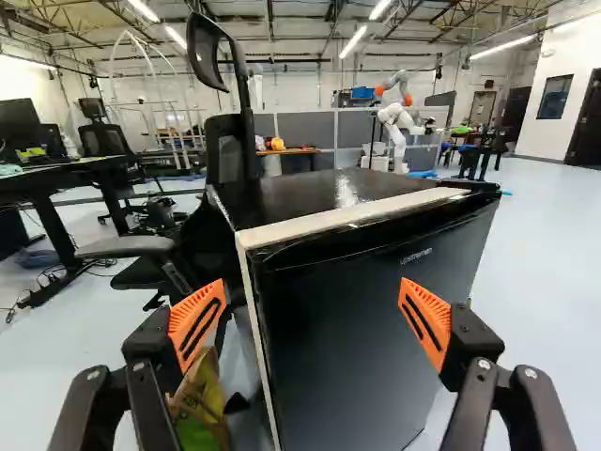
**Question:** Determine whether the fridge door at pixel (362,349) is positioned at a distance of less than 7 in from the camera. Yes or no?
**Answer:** no

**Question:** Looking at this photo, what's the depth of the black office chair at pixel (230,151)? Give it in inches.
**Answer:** 28.9 in

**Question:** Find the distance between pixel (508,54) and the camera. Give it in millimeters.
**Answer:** 6057 mm

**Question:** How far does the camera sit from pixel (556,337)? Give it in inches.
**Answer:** 39.8 in

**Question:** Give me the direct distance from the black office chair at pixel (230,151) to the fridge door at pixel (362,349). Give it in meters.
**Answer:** 0.685 m

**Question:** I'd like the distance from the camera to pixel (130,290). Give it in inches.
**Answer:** 57.1 in

